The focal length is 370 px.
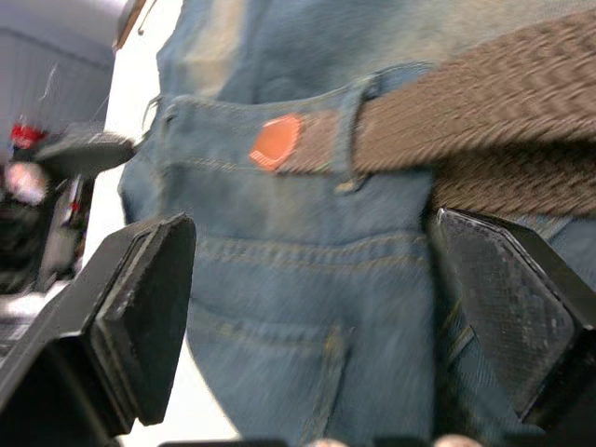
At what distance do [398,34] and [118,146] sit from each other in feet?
0.451

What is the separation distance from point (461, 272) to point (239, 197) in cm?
14.1

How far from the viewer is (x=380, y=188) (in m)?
0.141

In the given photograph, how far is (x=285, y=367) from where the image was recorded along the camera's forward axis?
0.533ft

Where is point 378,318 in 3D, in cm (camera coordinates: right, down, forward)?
(2.8, 3.5, 12.9)

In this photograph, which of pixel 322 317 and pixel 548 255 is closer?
pixel 548 255

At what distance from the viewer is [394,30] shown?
0.569 ft

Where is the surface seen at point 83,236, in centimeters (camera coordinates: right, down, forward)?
(-11.6, 0.8, 19.6)

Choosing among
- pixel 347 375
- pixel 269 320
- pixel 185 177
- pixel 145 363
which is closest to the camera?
pixel 145 363

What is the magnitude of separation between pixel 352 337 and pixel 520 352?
0.246ft

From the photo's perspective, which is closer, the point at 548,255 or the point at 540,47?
the point at 548,255

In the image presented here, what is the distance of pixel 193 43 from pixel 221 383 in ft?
1.116

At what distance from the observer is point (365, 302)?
135 millimetres

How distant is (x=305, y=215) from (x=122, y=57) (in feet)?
2.271

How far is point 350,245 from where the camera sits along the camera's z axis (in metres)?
0.148

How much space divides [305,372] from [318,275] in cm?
4.1

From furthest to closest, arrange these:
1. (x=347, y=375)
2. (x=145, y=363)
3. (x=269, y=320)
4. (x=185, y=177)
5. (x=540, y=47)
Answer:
(x=185, y=177)
(x=269, y=320)
(x=347, y=375)
(x=540, y=47)
(x=145, y=363)

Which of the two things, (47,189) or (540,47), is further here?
(47,189)

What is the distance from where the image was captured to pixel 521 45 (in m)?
0.097

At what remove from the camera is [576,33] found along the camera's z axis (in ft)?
0.283

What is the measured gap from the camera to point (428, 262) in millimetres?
119

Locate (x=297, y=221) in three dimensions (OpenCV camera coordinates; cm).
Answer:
(-0.1, 0.0, 17.8)

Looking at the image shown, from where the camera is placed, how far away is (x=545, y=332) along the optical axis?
63mm
